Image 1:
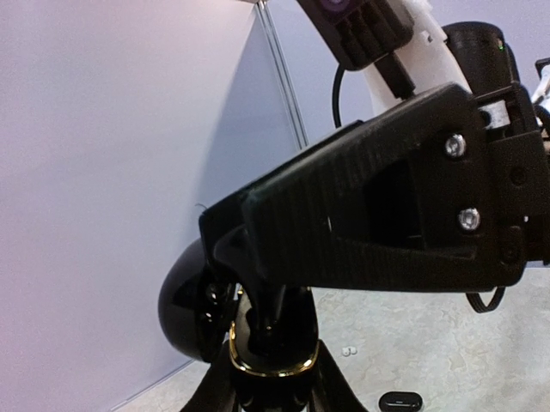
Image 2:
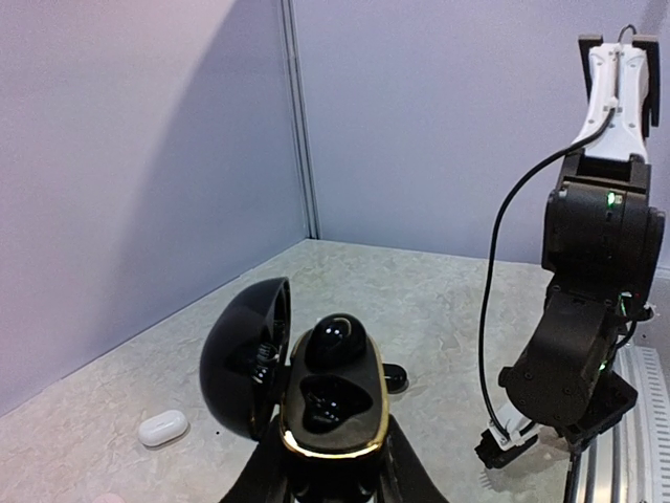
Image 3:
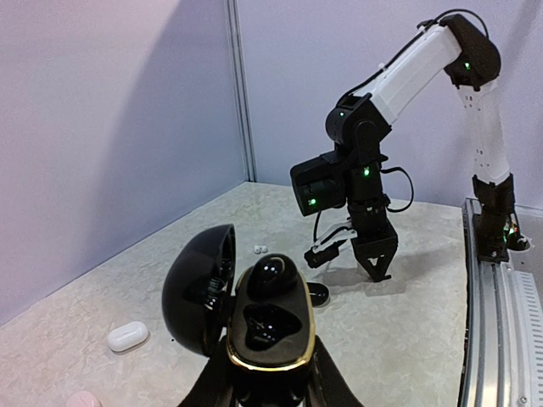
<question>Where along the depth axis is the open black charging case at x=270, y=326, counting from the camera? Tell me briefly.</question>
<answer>Close to 7.1cm.</answer>
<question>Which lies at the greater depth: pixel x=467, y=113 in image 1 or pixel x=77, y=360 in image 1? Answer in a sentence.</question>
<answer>Pixel x=77, y=360 in image 1 is further.</answer>
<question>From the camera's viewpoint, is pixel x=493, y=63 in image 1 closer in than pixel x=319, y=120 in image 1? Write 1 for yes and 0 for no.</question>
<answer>1</answer>
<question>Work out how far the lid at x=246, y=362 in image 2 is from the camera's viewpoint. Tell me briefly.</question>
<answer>About 7.5cm from the camera.</answer>
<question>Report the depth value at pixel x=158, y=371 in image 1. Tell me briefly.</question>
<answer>Roughly 55.7cm from the viewpoint.</answer>
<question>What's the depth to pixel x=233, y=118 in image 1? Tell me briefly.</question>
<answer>Depth: 76.8cm.</answer>
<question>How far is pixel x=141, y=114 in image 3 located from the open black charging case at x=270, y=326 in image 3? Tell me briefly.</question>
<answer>Looks like 70.7cm.</answer>
